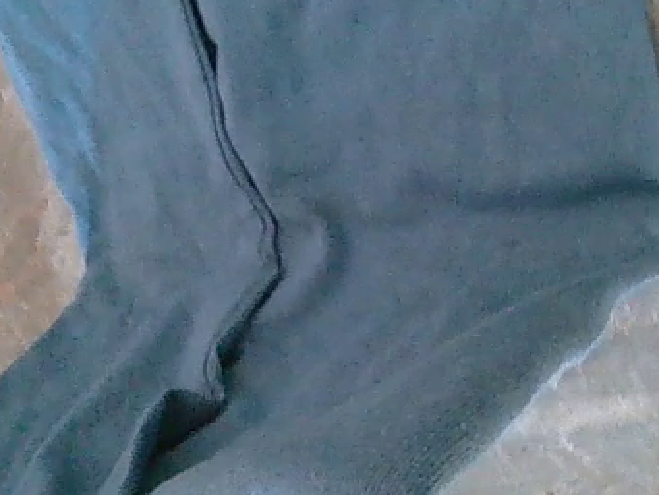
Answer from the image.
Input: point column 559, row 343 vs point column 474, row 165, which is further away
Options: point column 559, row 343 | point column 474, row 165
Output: point column 474, row 165
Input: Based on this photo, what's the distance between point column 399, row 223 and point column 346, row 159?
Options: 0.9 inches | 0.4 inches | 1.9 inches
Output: 0.9 inches
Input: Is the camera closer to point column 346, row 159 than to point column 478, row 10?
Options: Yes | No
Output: No
